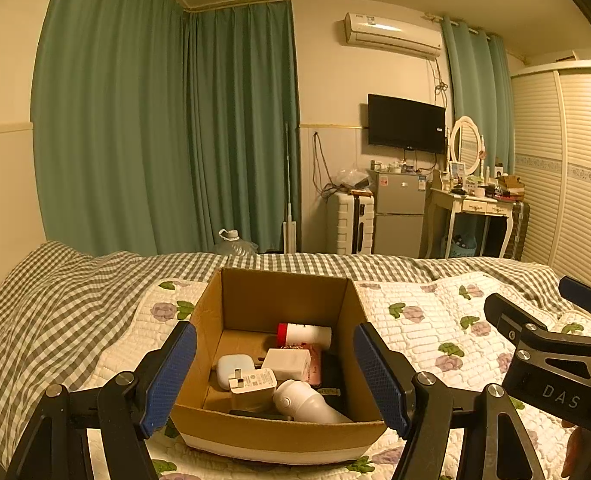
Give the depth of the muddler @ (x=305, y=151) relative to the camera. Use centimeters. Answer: can't see any muddler
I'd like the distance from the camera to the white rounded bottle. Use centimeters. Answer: 22.3
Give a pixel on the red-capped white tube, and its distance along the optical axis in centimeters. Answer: (x=305, y=334), 34.2 centimetres
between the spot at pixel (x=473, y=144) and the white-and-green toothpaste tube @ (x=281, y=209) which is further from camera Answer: not in frame
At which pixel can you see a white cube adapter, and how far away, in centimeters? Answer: (x=287, y=362), 28.2 centimetres
